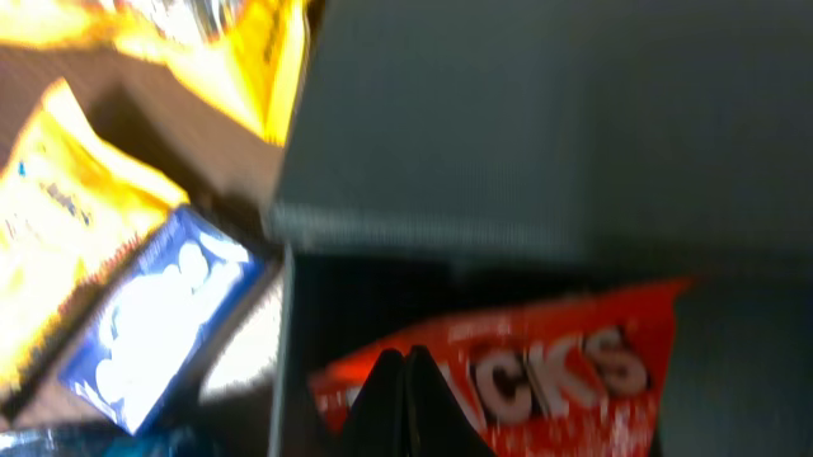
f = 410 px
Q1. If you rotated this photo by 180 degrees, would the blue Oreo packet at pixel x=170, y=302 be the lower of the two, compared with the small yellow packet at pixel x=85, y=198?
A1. No.

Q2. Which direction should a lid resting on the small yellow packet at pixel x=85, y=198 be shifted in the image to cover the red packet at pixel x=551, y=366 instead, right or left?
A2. Right.

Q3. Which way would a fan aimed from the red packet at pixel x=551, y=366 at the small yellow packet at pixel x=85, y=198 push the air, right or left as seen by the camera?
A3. Left.

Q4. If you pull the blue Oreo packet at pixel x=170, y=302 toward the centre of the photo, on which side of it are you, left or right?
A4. Right.

